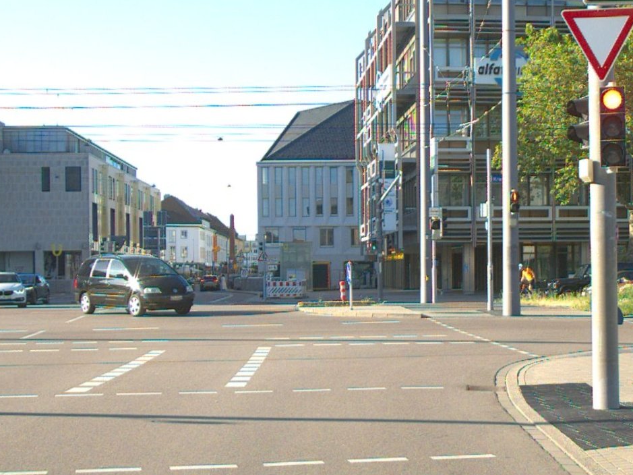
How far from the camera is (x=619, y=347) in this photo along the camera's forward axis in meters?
20.2

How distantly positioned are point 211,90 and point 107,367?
18.6 meters

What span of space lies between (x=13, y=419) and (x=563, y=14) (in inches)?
273

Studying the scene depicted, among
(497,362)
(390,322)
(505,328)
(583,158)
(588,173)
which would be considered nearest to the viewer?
(497,362)

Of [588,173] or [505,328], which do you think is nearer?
[505,328]

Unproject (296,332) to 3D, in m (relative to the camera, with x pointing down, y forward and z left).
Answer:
(2.03, 24.48, 0.45)

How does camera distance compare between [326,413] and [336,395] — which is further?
[336,395]

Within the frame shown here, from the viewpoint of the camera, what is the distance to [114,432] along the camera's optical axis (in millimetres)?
10088

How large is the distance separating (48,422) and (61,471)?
8.54ft

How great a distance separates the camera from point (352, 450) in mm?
9127

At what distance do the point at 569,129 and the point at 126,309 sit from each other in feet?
110

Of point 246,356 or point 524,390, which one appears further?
point 246,356

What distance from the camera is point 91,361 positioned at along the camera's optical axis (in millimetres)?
17810

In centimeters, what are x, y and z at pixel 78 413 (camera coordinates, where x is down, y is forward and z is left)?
(173, 1131, 244)

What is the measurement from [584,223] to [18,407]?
57.9 meters

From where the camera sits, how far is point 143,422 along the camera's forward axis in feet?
34.8

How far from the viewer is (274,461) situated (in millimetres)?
8606

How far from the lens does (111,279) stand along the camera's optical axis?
3214cm

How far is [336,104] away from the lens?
37.7 m

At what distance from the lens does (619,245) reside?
7080cm

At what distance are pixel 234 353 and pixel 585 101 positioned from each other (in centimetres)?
4659

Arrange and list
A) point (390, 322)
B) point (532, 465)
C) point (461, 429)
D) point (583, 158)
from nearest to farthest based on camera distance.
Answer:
1. point (532, 465)
2. point (461, 429)
3. point (390, 322)
4. point (583, 158)

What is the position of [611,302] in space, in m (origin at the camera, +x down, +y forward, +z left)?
(1.76, 30.47, -8.39)
